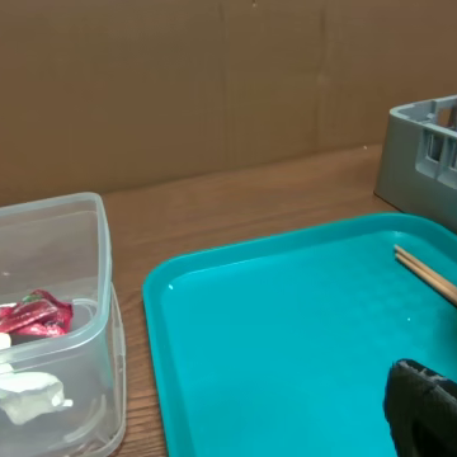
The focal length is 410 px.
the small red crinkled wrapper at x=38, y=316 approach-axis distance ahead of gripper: 19 cm
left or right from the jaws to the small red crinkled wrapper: Left
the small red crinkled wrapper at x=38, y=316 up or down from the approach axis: Down
